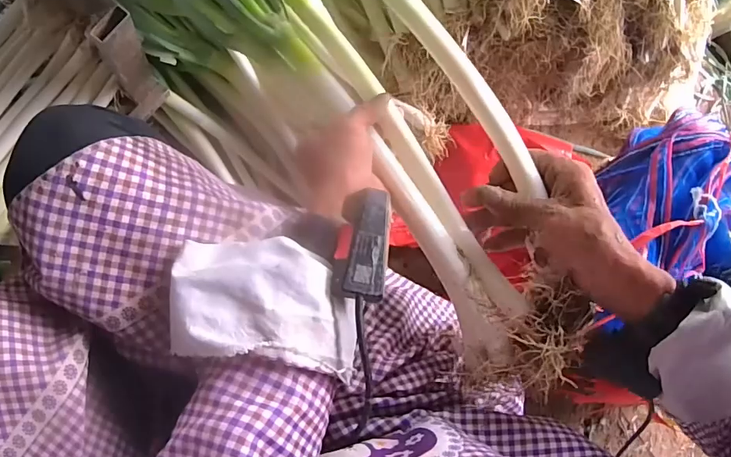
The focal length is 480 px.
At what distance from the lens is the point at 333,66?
1.478 ft

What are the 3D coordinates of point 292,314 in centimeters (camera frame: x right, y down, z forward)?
(-4.4, 5.2, 28.6)

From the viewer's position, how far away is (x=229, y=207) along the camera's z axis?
0.321m

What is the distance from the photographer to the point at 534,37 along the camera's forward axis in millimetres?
603

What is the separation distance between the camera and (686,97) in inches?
38.11

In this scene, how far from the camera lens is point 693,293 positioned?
0.275m

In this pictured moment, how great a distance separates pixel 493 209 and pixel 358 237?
0.368 ft

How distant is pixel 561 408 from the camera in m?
0.955

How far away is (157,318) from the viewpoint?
0.293 meters

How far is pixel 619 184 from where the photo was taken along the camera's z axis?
674 mm

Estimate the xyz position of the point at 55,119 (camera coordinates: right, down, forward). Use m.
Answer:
(-0.216, -0.078, 0.279)

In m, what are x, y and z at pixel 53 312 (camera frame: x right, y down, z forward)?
(-0.230, 0.061, 0.297)

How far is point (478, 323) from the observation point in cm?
35.5
